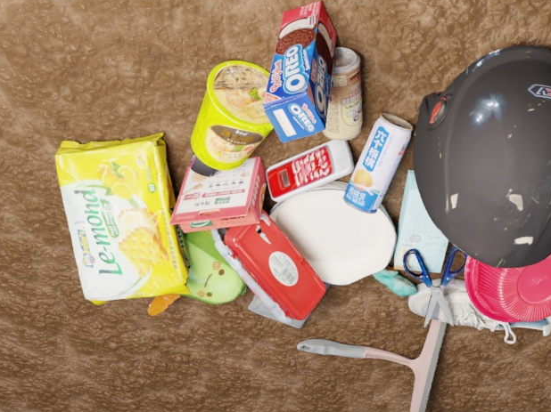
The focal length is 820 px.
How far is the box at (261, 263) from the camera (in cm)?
123.4
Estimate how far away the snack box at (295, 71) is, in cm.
96.6
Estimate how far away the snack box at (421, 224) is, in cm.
123.4
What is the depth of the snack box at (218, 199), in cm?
116.1
